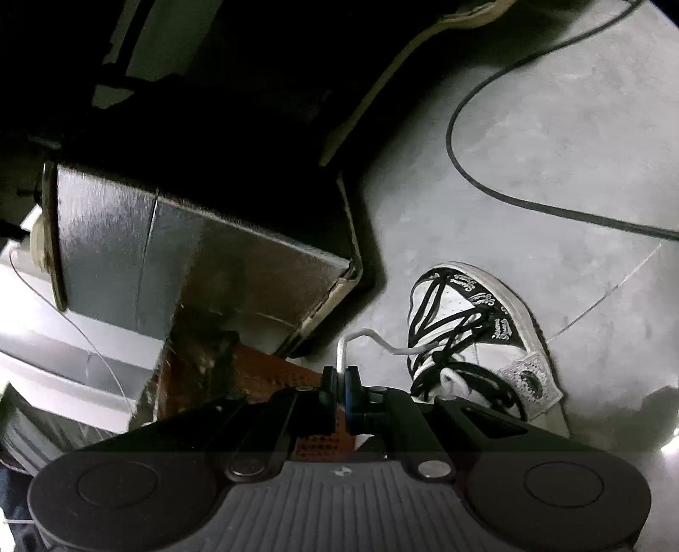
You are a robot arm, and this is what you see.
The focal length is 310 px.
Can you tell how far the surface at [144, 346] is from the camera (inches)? 31.0 inches.
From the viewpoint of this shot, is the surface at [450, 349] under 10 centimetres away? No.
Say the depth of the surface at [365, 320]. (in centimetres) 47.7 centimetres.
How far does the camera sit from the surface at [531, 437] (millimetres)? 61 millimetres.
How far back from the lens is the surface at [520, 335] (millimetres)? 223 millimetres.
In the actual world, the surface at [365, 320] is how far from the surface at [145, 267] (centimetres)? 32.7 centimetres.
